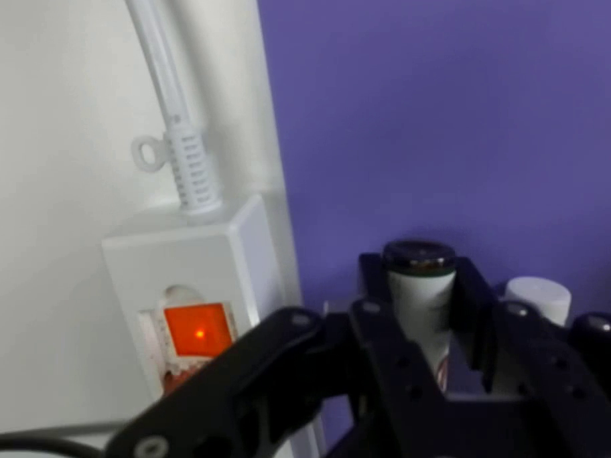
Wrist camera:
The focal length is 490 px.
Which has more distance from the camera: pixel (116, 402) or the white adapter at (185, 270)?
pixel (116, 402)

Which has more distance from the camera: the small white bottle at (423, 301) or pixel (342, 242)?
pixel (342, 242)

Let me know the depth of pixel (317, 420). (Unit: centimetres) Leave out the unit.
22.2

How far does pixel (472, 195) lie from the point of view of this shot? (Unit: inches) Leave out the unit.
7.0

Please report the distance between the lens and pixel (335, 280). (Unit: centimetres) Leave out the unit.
19.8

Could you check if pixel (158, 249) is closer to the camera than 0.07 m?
no

